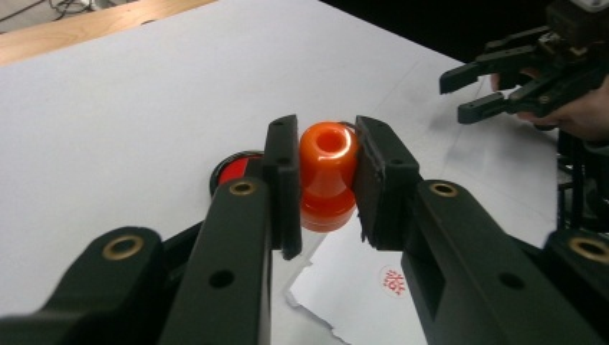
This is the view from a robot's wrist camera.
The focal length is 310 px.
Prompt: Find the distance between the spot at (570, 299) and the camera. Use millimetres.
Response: 56 millimetres

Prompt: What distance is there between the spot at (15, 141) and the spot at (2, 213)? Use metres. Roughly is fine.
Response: 0.07 metres

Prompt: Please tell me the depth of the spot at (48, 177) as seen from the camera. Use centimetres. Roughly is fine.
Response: 22 centimetres

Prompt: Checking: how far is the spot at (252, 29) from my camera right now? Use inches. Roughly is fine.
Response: 17 inches

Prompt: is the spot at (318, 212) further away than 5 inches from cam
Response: Nope

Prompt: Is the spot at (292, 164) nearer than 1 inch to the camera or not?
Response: Nope

